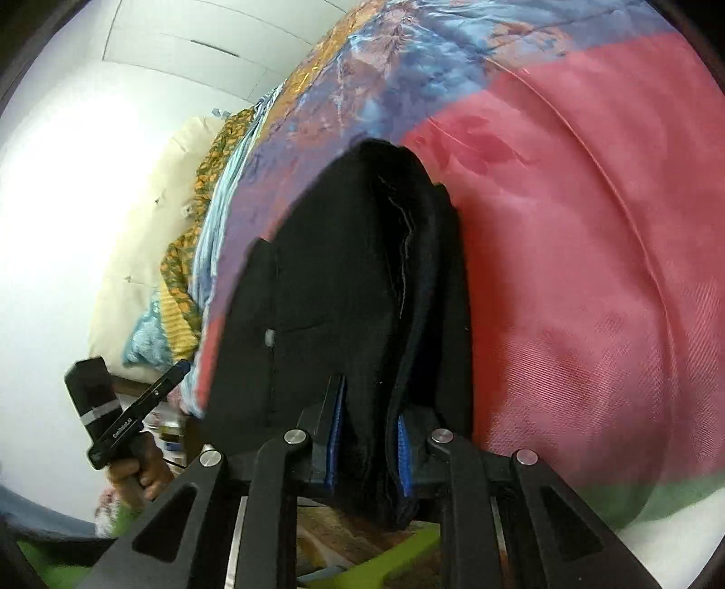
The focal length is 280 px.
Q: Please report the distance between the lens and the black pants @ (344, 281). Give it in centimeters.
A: 13.3cm
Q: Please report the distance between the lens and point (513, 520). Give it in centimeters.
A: 5.0cm
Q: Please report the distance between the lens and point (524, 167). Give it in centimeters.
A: 12.5cm
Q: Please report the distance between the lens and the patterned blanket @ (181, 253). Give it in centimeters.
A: 93.8cm
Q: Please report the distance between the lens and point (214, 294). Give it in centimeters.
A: 73.6cm
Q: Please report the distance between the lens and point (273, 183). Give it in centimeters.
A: 53.5cm
